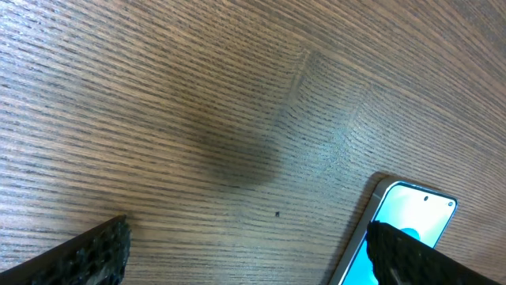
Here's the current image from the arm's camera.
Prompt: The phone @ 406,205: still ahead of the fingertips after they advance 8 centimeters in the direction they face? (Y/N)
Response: N

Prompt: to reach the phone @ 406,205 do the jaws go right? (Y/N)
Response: Y

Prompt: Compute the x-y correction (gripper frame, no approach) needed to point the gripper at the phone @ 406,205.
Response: right by 8.9 centimeters and down by 2.5 centimeters

